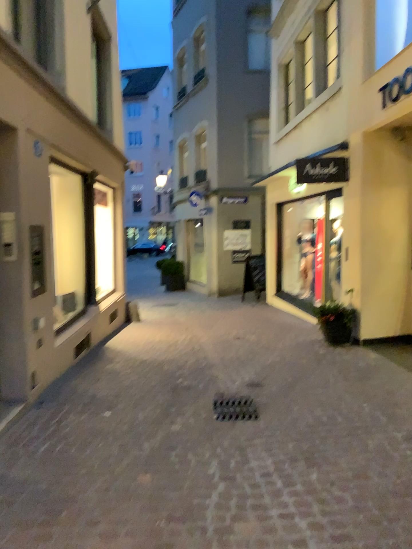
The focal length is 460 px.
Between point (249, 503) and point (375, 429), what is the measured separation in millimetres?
1366

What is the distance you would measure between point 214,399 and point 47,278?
199cm

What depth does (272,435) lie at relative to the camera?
3.39 m

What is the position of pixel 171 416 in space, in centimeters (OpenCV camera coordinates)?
(-28, 122, 376)

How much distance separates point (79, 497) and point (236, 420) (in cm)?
155

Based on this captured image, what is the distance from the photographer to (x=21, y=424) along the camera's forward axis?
141 inches

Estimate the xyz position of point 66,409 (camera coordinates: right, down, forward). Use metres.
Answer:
(-1.17, 1.19, 3.84)

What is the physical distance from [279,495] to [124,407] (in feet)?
5.87

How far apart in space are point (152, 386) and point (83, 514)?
85.1 inches

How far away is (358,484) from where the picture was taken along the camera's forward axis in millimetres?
2568

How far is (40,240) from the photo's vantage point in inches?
173

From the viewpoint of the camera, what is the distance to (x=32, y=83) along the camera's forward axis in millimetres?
4082

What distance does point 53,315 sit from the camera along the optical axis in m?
4.56

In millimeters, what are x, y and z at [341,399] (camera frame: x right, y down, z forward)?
(1205, 1156, 4035)

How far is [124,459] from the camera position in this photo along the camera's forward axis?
9.69 feet

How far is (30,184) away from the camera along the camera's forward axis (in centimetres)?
412

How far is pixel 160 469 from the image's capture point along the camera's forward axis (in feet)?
9.24
